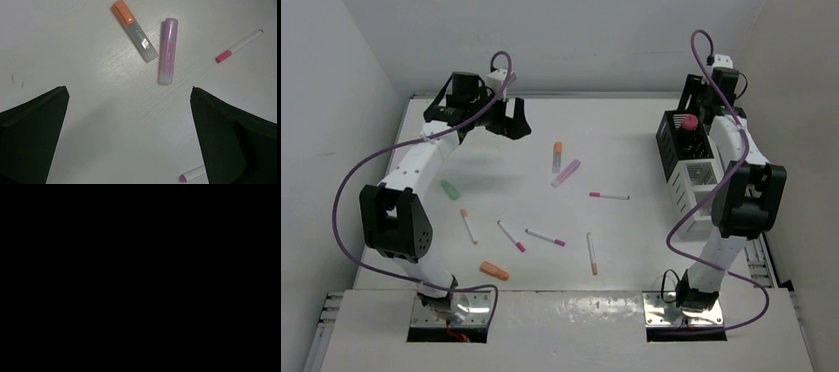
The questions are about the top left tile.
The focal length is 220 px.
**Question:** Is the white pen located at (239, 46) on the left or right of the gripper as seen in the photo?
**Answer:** Right, judging by the image.

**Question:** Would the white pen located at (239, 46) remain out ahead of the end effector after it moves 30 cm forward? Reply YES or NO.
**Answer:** NO

